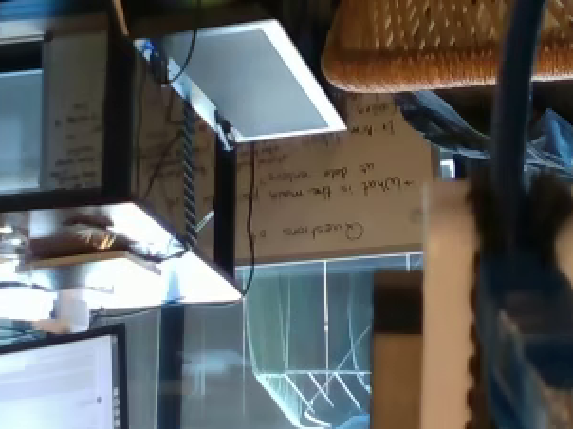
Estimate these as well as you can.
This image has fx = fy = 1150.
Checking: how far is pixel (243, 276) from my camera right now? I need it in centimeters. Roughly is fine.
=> 260 cm
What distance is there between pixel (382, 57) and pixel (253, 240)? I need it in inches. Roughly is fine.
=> 46 in
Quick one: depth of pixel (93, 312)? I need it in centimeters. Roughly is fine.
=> 232 cm
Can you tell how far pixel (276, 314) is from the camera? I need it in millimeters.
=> 3103 mm
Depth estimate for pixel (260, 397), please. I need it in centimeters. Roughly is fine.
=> 311 cm
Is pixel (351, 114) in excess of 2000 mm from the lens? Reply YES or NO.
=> YES
